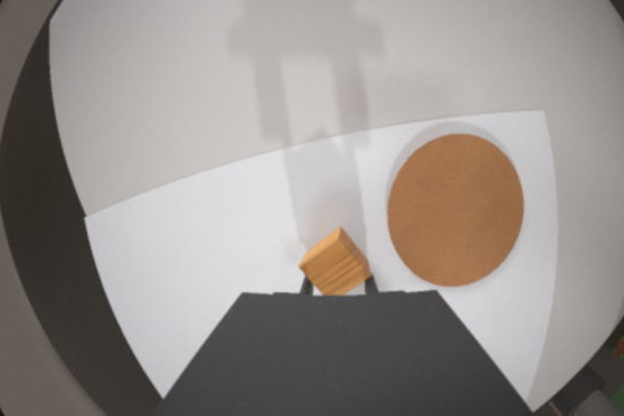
For a straight-on approach to the coaster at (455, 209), shift the end effector 7.4 cm right and 4.4 cm up.
The distance from the camera to the coaster is 14.6 cm.
The forward distance from the fingertips along the tool axis to the surface at (191, 348) is 1.8 cm.
Seen from the wrist camera, the block sits off the gripper axis vertically, at 1.8 cm up.
To point right at the surface at (310, 234), the image-frame shift for the gripper is up.
The gripper's vertical error to the surface at (133, 324), expressed in its own frame, is 8.1 cm down.
